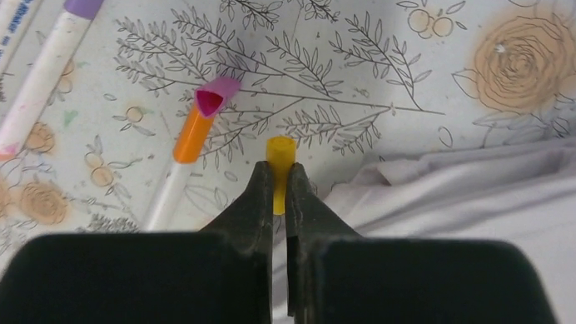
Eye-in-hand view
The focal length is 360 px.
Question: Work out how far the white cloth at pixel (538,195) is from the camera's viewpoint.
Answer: Around 0.141 m.

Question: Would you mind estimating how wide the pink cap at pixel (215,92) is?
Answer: Around 0.011 m.

